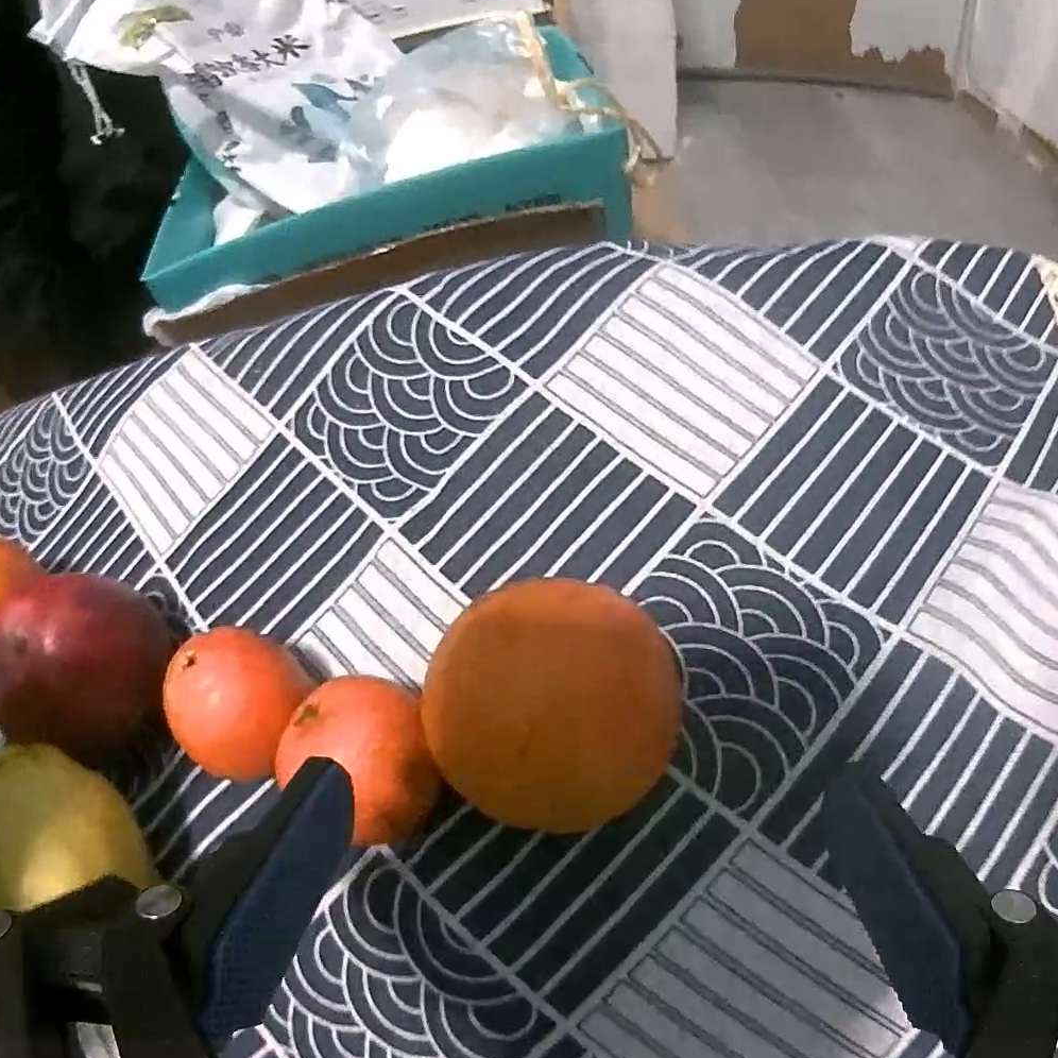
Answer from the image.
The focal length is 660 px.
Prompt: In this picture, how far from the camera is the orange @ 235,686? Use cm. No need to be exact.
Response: 16 centimetres

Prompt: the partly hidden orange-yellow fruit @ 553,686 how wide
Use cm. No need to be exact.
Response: 6 centimetres

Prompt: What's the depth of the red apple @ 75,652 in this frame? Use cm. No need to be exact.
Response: 15 centimetres

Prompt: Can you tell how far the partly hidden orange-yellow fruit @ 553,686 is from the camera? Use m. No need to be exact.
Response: 0.14 metres

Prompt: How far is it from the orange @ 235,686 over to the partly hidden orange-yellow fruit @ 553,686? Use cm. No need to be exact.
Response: 9 centimetres

